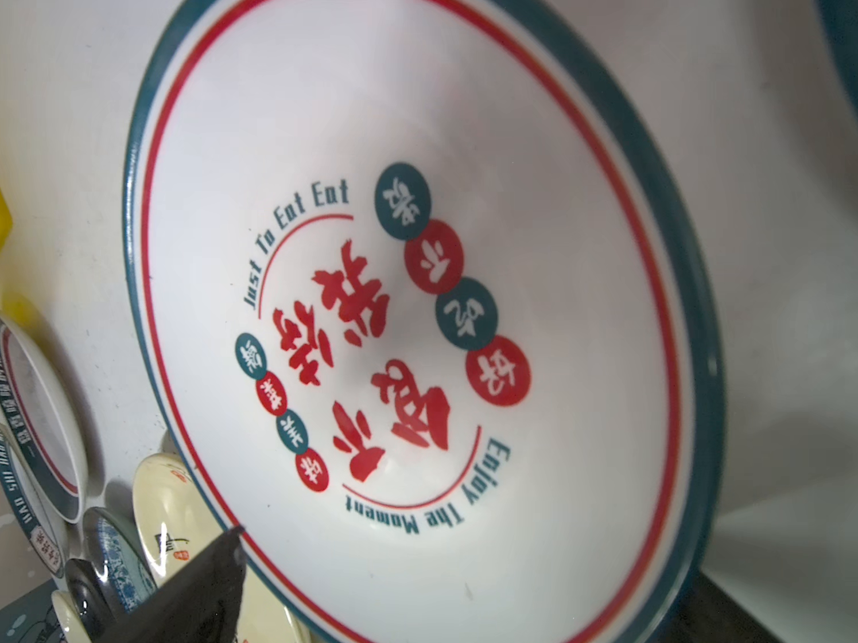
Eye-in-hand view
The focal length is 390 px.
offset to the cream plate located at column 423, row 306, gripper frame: 3 millimetres left; 42 millimetres up; 41 millimetres forward
